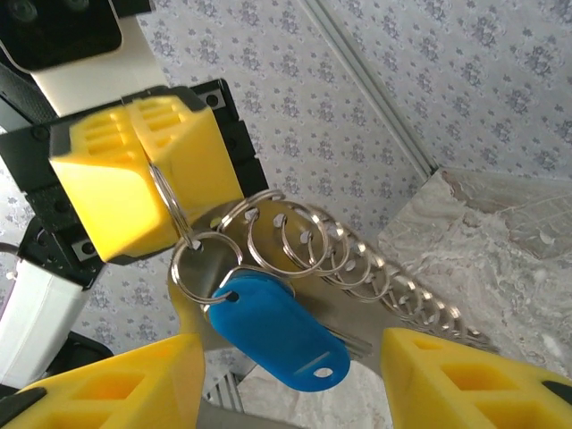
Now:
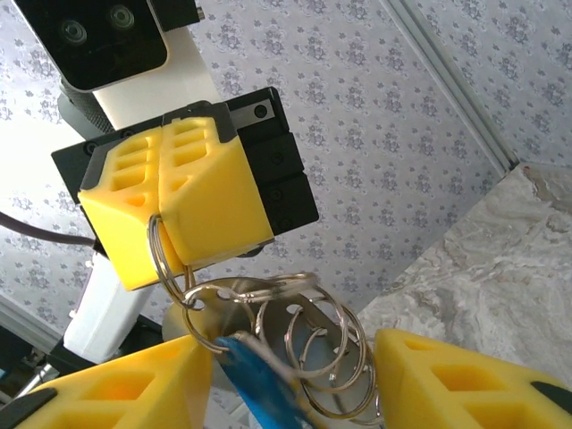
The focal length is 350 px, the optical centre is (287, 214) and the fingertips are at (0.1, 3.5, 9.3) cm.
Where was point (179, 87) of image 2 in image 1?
[128, 77]
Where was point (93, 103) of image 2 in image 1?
[28, 91]
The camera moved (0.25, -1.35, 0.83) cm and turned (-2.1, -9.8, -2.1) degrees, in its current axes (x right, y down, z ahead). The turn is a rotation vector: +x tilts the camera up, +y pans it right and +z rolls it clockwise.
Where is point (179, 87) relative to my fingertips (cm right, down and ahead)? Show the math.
Match in image 1: (128, 77)
Lens distortion: small
With the camera's turn undone = (128, 77) rotated by (2.1, 9.8, 2.1) degrees = (199, 66)
Disparity in y = 66 - 87 = -21 px
Pixels from centre = 66 - 214 = -148 px
Depth = (focal length * move down - pixels from centre * move ahead) / disparity = (350 * (-1.35) - (-148) * 0.83) / (-21) = (-472.5 - (-122.84)) / (-21) = -349.66 / (-21) = 16.7 cm
Right of the camera = (x - centre x) * depth / focal length = (179 - 287) * 16.7 / 350 = -5.2 cm
Down from the camera = (y - centre y) * depth / focal length = (87 - 214) * 16.7 / 350 = -6.1 cm
Offset = (right, down, depth) - fingertips = (-5.2, -6.1, 16.7) - (0.1, 3.5, 9.3) = (-5.3, -9.6, 7.4) cm
Is that point where the fingertips would close? no
